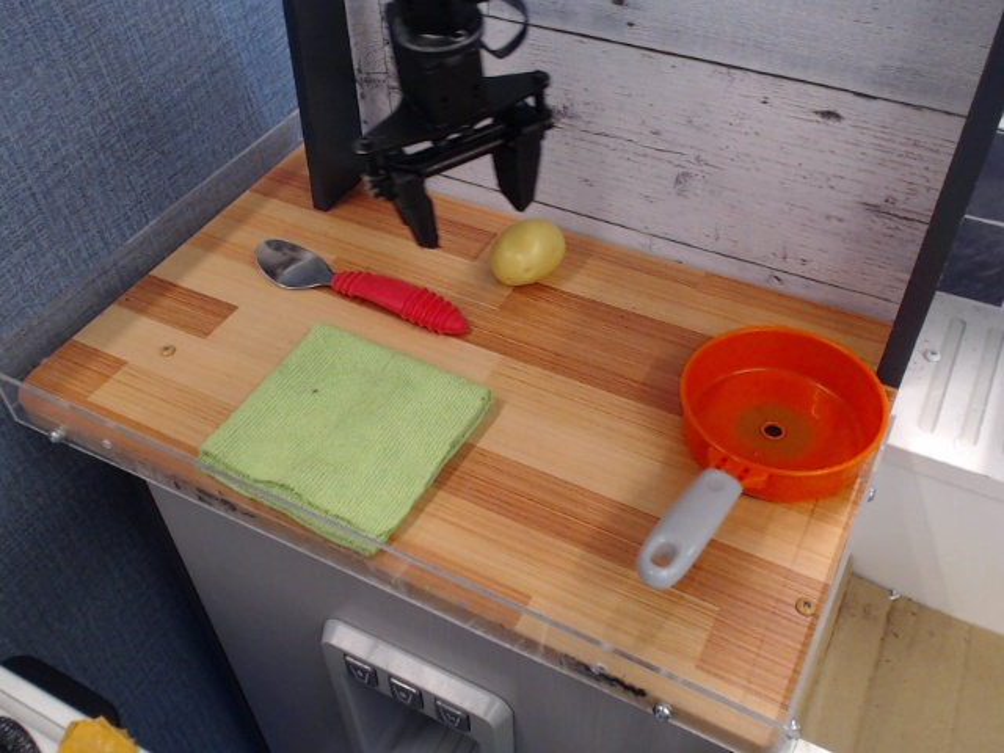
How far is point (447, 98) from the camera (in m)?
0.438
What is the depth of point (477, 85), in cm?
44.2
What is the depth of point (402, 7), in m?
0.410
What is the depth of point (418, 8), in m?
0.409
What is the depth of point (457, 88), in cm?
43.7
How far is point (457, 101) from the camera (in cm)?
44.2
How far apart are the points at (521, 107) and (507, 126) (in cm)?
1.1
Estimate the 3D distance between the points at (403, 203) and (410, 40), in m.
0.078
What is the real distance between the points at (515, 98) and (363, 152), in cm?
7.9
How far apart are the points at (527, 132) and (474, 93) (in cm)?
3.8
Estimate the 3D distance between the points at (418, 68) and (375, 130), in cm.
3.8
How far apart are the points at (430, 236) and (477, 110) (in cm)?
6.9
